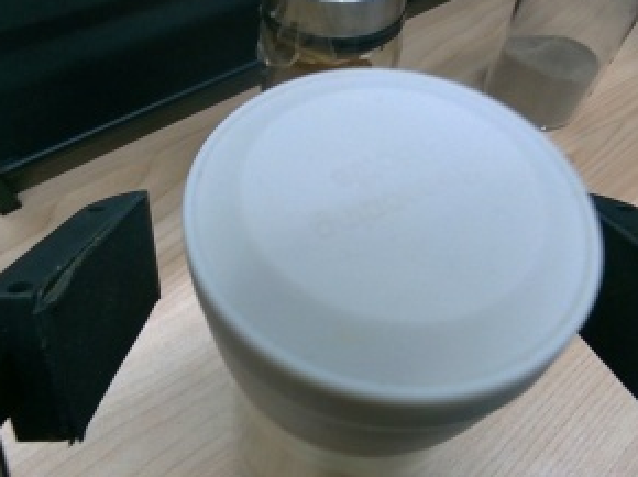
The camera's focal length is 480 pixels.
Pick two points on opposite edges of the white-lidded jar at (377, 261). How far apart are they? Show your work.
True span: about 5.3 cm
Edges: (207, 320), (584, 191)
Span in the image = sqrt((584 - 207)^2 + (320 - 191)^2) = 398 px
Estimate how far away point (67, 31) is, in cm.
30.0
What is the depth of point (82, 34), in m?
0.300
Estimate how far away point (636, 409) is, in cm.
18.4
